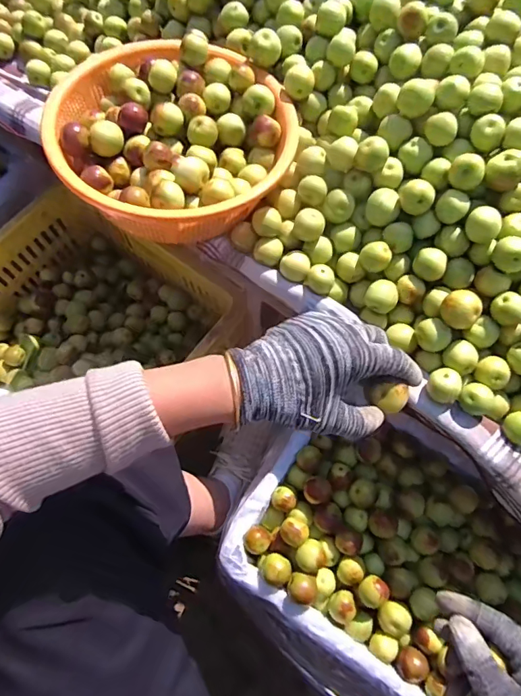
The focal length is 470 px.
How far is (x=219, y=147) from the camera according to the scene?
54.2cm

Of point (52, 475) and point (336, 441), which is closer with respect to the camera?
point (52, 475)

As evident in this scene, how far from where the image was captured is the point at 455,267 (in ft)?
1.621

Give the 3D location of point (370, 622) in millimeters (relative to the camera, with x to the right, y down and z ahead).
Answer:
(132, 330, 567)

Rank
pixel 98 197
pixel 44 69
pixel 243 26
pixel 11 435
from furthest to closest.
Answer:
1. pixel 44 69
2. pixel 243 26
3. pixel 98 197
4. pixel 11 435

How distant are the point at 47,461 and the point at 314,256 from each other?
34.1 cm

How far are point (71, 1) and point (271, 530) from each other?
2.659 ft

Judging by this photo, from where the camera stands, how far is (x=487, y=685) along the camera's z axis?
0.332 meters

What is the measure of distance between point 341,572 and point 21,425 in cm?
43.5

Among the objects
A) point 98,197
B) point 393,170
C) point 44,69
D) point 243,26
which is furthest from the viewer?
point 44,69

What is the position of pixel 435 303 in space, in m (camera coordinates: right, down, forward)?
(0.185, -0.047, 0.495)

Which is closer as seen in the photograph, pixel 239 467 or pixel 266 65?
pixel 266 65

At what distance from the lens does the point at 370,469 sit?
61.4 cm

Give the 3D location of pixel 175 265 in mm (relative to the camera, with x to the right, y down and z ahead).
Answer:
(-129, -126, 718)

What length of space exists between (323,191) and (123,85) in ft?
0.828

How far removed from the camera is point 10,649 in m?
0.378

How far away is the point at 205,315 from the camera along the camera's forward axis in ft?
2.554

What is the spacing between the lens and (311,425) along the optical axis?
1.097 ft

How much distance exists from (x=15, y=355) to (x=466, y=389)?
2.106 feet

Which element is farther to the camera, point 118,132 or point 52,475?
point 118,132

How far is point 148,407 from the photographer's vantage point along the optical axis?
31.3 cm

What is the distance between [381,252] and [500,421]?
0.211m

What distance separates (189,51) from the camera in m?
0.542
